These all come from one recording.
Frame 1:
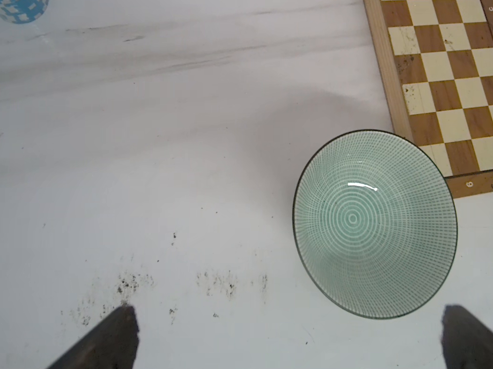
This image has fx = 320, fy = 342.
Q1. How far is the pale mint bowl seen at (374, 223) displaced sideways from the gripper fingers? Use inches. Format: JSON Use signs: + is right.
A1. {"right_in": 2.7}

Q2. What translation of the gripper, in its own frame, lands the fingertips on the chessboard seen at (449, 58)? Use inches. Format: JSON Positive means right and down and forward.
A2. {"right_in": 5.7, "down_in": -1.0, "forward_in": 8.7}

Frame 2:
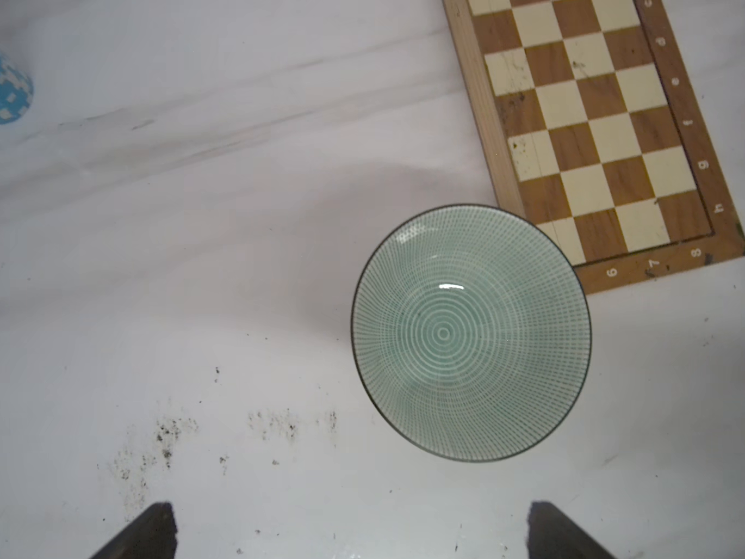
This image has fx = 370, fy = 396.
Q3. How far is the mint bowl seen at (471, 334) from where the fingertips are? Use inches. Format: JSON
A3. {"value_in": 5.8}

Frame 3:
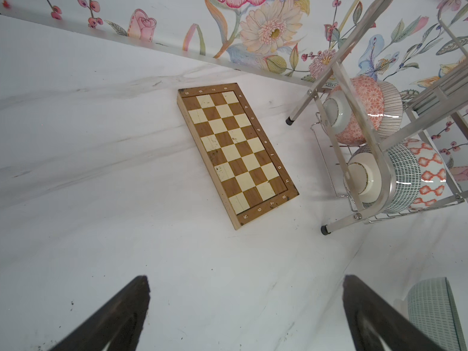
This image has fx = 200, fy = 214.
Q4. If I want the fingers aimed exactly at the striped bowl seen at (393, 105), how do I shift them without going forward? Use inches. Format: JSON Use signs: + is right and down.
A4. {"right_in": 10.1, "down_in": -1.2}

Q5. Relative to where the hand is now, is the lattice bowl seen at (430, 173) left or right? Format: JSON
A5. {"value": "right"}

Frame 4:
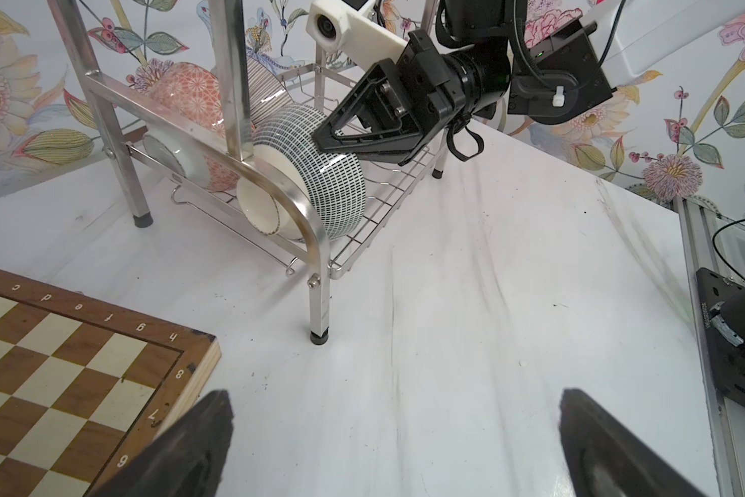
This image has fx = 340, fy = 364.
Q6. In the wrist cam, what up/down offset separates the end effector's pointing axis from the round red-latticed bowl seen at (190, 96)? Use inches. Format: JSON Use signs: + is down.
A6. {"down_in": -1.8}

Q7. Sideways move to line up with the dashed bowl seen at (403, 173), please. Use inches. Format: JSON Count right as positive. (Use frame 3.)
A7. {"right_in": 8.7}

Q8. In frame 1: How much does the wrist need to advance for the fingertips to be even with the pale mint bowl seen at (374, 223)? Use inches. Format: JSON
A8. {"value_in": 5.4}

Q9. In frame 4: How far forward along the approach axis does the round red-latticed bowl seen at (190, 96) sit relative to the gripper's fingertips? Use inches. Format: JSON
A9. {"value_in": 9.0}

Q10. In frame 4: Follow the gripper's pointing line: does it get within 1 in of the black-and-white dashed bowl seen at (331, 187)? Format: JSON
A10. {"value": false}

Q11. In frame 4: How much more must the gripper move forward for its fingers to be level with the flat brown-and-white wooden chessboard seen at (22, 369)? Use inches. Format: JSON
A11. {"value_in": 3.9}

